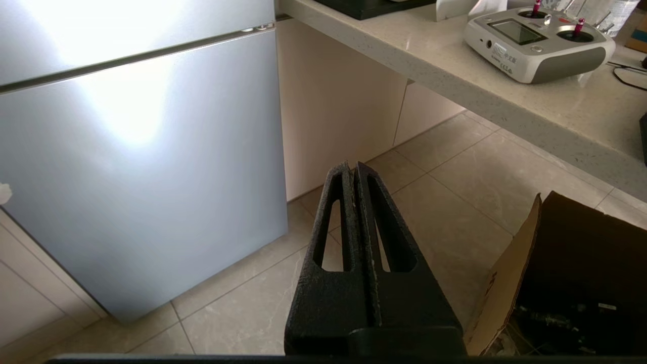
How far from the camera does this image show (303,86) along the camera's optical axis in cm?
100.2

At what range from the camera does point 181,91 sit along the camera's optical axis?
2.274 feet

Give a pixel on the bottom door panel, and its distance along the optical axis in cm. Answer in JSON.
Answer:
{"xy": [141, 167], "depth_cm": 73.5}

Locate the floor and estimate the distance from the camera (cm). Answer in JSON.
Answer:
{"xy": [444, 167], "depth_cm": 160.9}

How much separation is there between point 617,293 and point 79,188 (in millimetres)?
1535

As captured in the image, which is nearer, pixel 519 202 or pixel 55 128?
pixel 55 128

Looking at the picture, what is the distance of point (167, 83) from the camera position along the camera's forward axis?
664 millimetres

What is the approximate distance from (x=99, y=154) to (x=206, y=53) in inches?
11.85

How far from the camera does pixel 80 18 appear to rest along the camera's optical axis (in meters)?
0.523

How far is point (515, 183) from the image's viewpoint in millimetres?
1544

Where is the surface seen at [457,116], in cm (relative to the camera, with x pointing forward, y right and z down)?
(191.1, 77.5, -38.3)

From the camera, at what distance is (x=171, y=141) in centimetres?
74.4

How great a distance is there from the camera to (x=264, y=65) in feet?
2.575

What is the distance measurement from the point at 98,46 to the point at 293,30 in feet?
1.520

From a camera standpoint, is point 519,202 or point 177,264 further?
point 519,202

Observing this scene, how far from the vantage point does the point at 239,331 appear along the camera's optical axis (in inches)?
40.82

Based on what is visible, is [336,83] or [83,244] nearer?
[83,244]

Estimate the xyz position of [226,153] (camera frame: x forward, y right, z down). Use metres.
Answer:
(0.862, -0.260, -0.075)

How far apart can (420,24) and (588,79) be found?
29.6 cm
